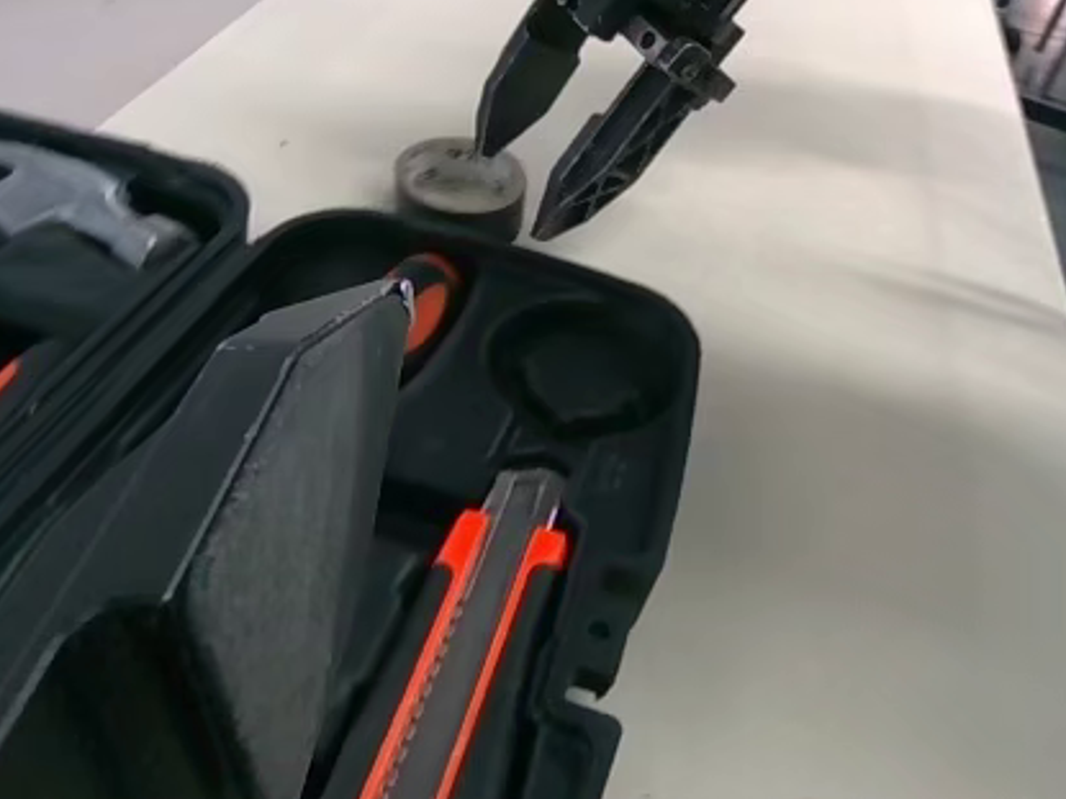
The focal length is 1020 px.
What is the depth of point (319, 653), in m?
0.077
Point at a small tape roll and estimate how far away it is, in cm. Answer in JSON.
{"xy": [450, 186], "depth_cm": 35.2}
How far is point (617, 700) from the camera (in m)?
0.234
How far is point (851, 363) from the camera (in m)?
0.330
